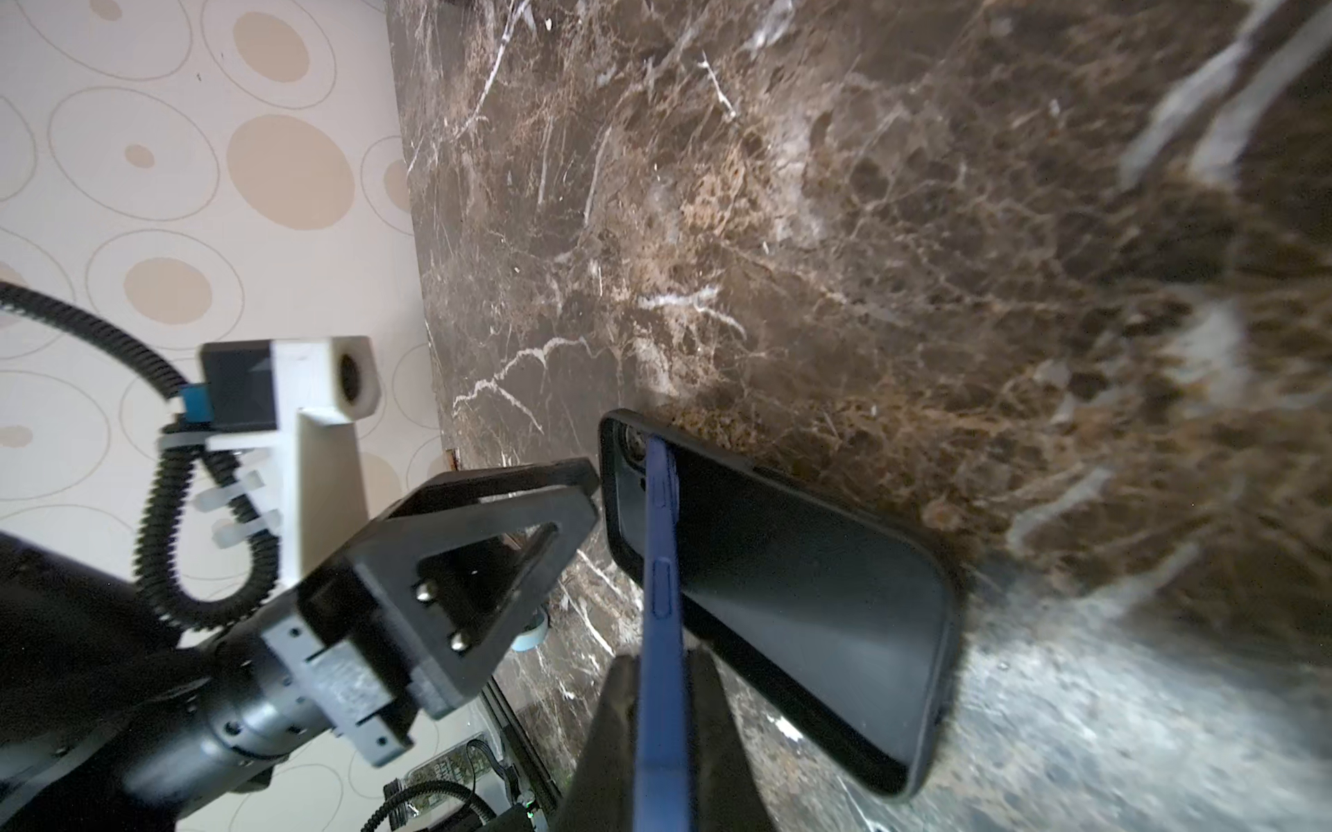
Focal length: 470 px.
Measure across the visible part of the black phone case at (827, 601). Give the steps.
Physical size ≈ 14.9 cm
Opposite edges: (609, 412), (947, 705)
Size in pixels = √((947 - 609)² + (705 - 412)²) = 447 px
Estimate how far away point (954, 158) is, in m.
0.099
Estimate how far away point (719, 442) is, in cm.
16.9
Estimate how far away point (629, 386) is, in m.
0.211
